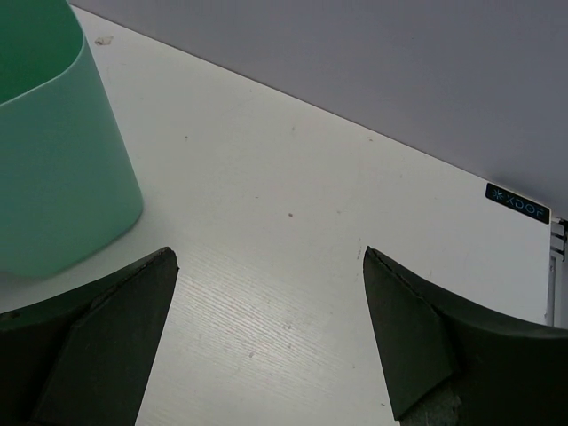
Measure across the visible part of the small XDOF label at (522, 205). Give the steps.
Actual size: about 11.1 cm
Edge pixels: (486, 189), (550, 217)
Size in pixels = sqrt((550 - 486)^2 + (217 - 189)^2) = 70 px
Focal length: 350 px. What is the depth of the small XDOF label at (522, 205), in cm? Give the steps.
Depth = focal length * actual size / size in pixels = 350 * 11.1 / 70 = 55.5 cm
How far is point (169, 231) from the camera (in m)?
0.471
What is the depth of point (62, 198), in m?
0.322
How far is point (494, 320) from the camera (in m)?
0.076
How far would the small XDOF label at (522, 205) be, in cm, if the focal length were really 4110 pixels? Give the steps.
Depth = focal length * actual size / size in pixels = 4110 * 11.1 / 70 = 651.7 cm
